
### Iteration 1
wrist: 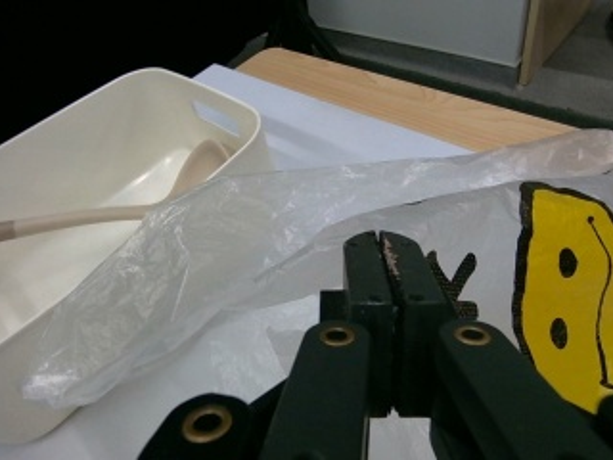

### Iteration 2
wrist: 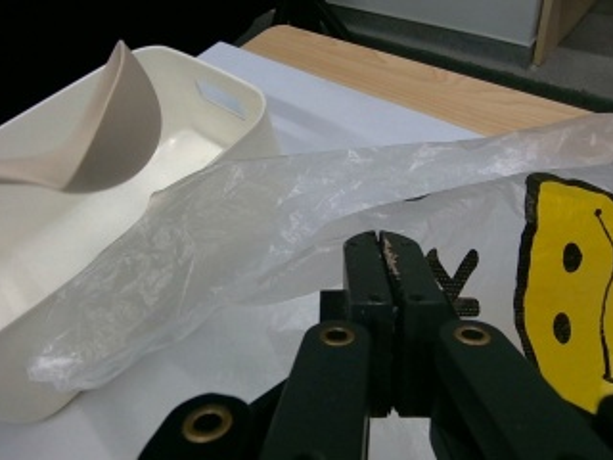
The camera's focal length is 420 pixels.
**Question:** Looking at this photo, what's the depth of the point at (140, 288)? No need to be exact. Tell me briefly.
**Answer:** About 25 cm.

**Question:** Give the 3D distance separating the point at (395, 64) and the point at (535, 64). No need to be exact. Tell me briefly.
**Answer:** I'd say 112 cm.

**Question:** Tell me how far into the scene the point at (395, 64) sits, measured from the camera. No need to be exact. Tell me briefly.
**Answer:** Close to 48 cm.

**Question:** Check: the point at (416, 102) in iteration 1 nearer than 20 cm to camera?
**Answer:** No

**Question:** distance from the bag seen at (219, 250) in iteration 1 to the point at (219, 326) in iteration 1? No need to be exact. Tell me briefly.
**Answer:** It's about 8 cm.

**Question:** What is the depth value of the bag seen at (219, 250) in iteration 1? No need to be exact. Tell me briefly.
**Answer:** Close to 26 cm.

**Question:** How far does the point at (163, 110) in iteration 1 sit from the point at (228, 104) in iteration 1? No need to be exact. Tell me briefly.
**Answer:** Around 12 cm, point to point.

